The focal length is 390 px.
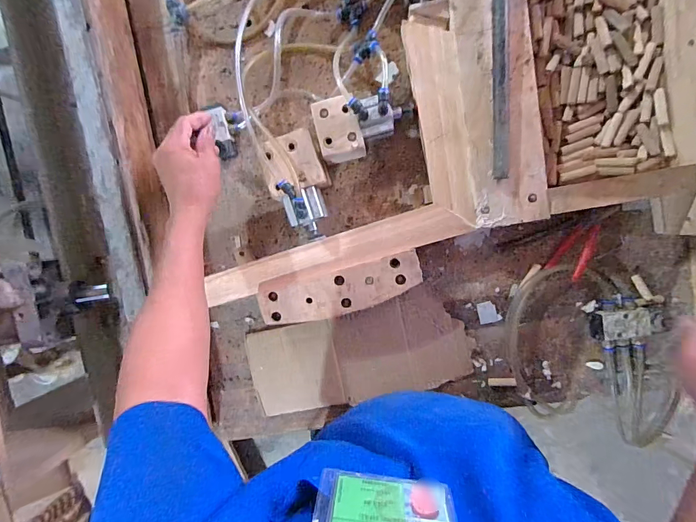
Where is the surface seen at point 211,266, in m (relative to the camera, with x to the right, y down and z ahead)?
(-0.228, 0.011, 0.646)

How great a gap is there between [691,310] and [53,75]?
1.079m

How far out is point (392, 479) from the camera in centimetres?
30.9

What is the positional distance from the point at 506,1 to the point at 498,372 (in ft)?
1.729

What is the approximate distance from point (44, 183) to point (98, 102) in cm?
18.1

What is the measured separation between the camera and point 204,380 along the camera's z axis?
427mm

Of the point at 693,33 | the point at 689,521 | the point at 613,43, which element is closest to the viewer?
the point at 689,521

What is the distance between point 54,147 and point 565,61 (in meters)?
0.800

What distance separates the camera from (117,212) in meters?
0.562

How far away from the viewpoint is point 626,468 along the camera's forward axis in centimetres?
137.3

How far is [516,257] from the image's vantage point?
0.616 meters

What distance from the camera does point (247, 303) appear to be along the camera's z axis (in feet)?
2.145

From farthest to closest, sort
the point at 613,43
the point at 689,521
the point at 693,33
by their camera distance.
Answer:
the point at 613,43 > the point at 693,33 > the point at 689,521

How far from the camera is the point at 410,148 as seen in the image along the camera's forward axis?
613 mm

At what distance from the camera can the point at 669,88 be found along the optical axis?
0.540 m

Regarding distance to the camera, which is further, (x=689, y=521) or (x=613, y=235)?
(x=613, y=235)

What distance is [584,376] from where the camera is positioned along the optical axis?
2.053ft

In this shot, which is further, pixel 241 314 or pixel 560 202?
pixel 241 314

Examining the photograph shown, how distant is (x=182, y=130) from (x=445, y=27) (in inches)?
15.37

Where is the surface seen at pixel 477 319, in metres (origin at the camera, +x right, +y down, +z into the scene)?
(0.211, 0.097, 0.632)

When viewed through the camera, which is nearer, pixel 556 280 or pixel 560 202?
pixel 560 202

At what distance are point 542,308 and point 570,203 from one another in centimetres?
17.6

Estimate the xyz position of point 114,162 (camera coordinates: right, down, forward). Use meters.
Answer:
(-0.335, -0.141, 0.562)
